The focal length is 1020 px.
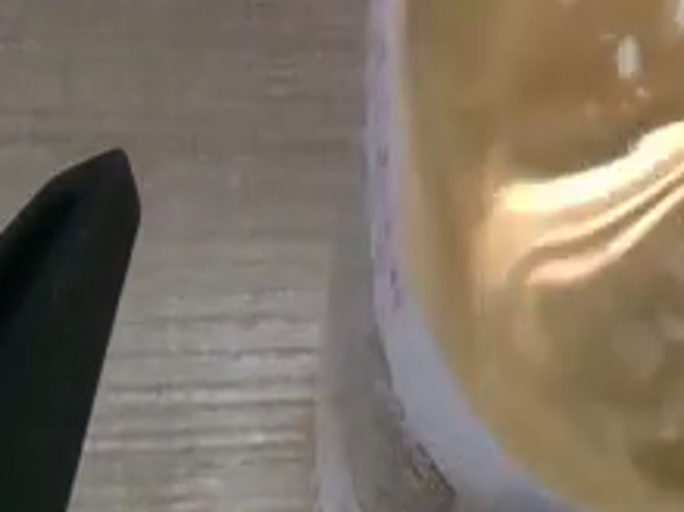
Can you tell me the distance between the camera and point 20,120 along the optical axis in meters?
0.187

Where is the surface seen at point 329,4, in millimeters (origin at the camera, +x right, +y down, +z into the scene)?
(-2, -50, 202)

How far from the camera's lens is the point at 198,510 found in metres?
0.164

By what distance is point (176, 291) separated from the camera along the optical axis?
177mm

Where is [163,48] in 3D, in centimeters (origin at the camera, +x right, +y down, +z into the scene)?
(-3.3, -3.9, 19.5)

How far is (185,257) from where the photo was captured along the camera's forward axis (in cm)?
17.9

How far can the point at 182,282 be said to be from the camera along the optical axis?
0.583 feet

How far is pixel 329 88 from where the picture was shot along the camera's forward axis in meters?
0.195

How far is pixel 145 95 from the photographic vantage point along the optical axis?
191 millimetres

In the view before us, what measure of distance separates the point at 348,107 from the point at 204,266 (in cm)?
4.2

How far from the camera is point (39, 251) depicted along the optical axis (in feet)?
0.333

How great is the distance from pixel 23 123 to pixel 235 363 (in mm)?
58

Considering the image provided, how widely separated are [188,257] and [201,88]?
34mm

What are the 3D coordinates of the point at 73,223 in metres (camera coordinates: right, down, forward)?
(-0.027, -0.003, 0.106)

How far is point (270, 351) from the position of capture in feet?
0.572
